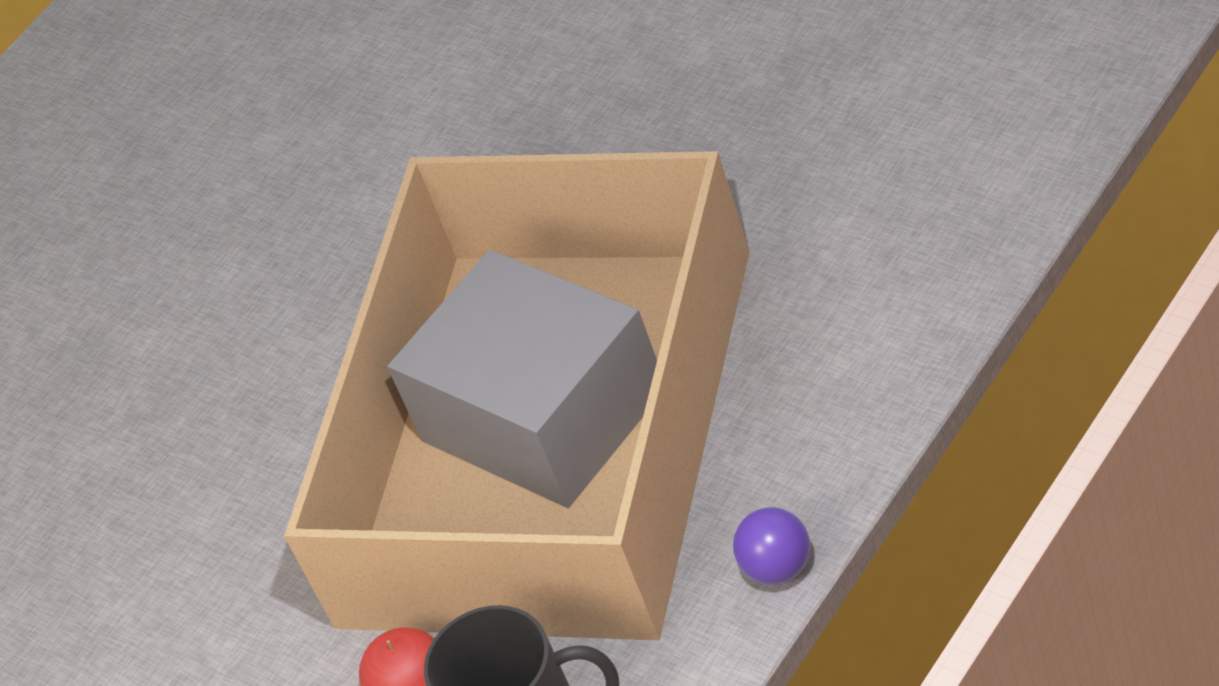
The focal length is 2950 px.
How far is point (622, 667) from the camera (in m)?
2.165
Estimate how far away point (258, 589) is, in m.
2.298
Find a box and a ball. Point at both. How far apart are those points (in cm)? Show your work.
Box: pixel (528, 376), depth ≈ 223.8 cm
Ball: pixel (771, 546), depth ≈ 213.9 cm
Gap across the image ≈ 21.7 cm
Depth gap = 223.8 − 213.9 = 9.9 cm
Straight-line distance = √(gap across the image² + depth gap²) = √(21.7² + 9.9²) = 23.9 cm
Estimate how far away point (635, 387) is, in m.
2.288
